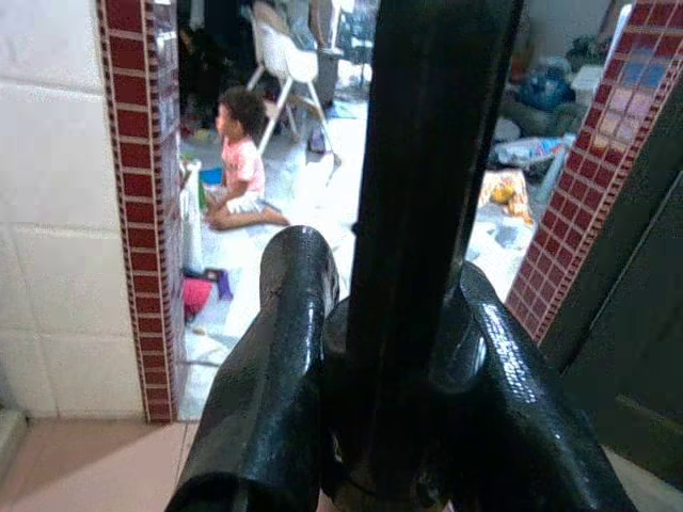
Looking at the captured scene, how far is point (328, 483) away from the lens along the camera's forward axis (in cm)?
6.8

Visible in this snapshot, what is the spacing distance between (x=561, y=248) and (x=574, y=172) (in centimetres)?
17.6

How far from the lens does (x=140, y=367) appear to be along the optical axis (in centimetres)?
94.0

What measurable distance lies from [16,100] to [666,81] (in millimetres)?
1081

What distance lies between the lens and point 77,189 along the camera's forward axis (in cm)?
72.3

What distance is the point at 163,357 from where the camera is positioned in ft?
3.050

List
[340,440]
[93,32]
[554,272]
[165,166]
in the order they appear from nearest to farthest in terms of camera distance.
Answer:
1. [340,440]
2. [93,32]
3. [165,166]
4. [554,272]

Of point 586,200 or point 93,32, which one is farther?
point 586,200

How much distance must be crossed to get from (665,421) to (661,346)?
0.199 metres

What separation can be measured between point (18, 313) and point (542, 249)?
45.73 inches

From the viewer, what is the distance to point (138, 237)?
0.774 m

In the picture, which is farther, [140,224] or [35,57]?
[140,224]

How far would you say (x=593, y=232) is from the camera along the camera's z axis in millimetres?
936

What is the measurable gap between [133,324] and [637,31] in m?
1.163

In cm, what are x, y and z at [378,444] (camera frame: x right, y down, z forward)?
(0.5, 2.6, 6.0)

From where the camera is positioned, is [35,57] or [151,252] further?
[151,252]

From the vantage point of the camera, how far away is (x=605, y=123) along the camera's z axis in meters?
0.917

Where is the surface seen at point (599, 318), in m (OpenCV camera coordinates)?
(0.614, 0.153, 1.042)

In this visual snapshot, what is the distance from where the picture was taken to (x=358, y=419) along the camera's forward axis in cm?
6.0

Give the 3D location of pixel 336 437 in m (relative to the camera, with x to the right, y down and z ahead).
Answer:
(-0.001, 0.027, 0.063)

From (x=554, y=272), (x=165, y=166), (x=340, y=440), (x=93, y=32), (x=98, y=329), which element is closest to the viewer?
(x=340, y=440)

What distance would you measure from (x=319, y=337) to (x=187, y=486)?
0.085ft

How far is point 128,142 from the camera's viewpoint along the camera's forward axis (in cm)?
68.1
